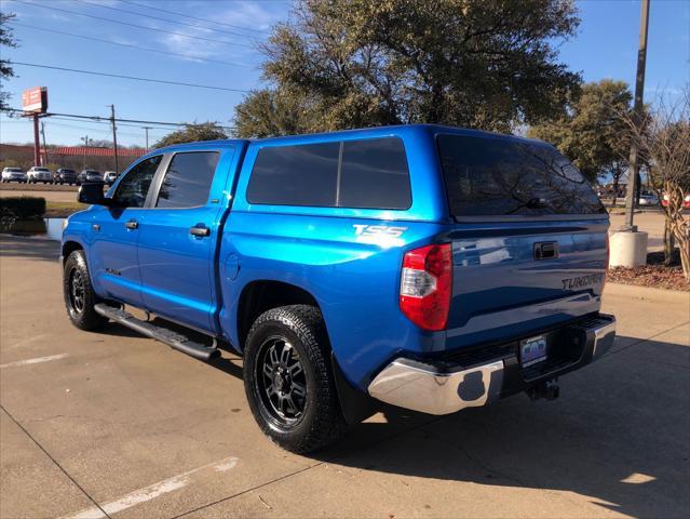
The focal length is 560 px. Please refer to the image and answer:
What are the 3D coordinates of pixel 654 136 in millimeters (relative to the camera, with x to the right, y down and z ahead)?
(5015, -1983, 9094)

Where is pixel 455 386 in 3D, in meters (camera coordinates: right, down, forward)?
(0.53, 0.61, 2.72)

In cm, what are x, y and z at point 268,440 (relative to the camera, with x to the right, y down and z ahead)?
(-51, 119, 370)

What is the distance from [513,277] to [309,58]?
10692 mm

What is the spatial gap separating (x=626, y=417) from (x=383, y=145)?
2.71 meters

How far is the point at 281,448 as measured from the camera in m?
3.58

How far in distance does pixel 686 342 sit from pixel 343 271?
471cm

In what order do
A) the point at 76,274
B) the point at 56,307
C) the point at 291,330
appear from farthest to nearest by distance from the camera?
1. the point at 56,307
2. the point at 76,274
3. the point at 291,330

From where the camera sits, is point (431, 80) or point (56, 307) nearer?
point (56, 307)

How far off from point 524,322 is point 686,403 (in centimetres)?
208

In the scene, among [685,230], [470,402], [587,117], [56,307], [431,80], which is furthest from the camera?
[587,117]

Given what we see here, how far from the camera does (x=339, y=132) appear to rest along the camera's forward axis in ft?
11.6

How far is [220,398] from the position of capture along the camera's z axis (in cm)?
440

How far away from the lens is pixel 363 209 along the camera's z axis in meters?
3.12

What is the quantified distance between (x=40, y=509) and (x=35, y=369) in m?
2.44

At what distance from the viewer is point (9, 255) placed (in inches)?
466

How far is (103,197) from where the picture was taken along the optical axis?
5.37m

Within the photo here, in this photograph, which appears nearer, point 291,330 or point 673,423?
point 291,330

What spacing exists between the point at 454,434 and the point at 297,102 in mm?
11907

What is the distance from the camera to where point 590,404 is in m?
4.31

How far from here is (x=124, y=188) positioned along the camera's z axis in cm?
545

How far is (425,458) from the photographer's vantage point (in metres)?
3.48

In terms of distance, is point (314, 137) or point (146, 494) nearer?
point (146, 494)
